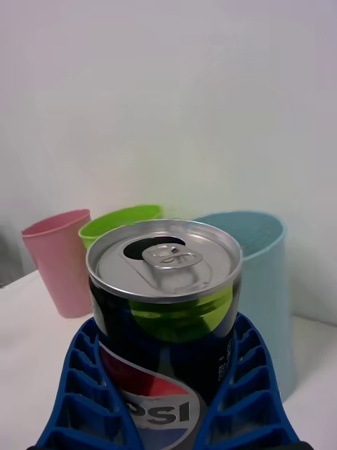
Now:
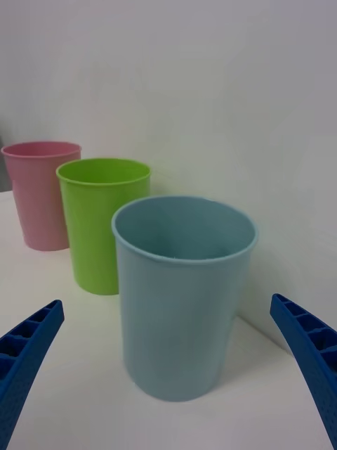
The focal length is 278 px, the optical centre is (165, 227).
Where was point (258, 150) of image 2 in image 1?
[253, 156]
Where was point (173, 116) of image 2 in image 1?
[166, 155]
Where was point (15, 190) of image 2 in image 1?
[40, 267]
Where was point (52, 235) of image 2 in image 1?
[85, 298]
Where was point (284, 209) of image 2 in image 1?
[295, 198]
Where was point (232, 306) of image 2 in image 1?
[286, 296]
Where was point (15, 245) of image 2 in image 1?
[52, 321]
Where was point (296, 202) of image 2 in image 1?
[303, 188]
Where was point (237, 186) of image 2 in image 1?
[245, 194]
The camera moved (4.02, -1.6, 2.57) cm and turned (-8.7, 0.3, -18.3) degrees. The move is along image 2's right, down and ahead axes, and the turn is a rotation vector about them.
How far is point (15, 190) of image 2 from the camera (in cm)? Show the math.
Match in image 1: (40, 267)
Lens distortion: small
With the camera's turn undone = (40, 267) rotated by (8.7, -0.3, 18.3) degrees = (39, 184)
Disparity in x = 39 - 15 = 24 px
Pixels from centre = 39 - 165 = -126 px
Depth = (focal length * move right - pixels from centre * move ahead) / disparity = (278 * 4.02 - (-126) * 2.57) / 24 = (1117.56 - (-323.82)) / 24 = 1441.38 / 24 = 60.1 cm
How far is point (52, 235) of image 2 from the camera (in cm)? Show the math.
Match in image 1: (85, 298)
Lens distortion: small
With the camera's turn undone = (85, 298) rotated by (8.7, -0.3, 18.3) degrees = (74, 227)
Disparity in x = 74 - 52 = 22 px
Pixels from centre = 74 - 165 = -91 px
Depth = (focal length * move right - pixels from centre * move ahead) / disparity = (278 * 4.02 - (-91) * 2.57) / 22 = (1117.56 - (-233.87)) / 22 = 1351.43 / 22 = 61.4 cm
